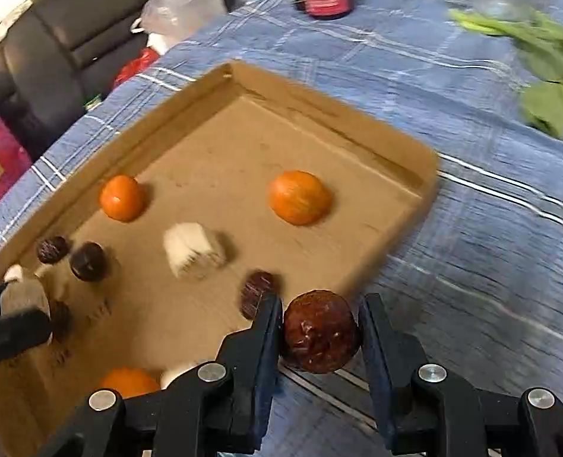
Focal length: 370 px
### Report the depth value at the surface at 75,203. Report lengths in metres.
It's 0.259m away.

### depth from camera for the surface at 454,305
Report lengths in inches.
Its depth is about 6.8in.

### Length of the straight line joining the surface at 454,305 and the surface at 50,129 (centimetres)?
Approximately 111.3cm.

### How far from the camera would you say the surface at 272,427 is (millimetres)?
The surface at 272,427 sits about 161mm away.

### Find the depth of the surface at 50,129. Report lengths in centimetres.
Roughly 89.7cm.

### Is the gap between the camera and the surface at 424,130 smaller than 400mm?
yes

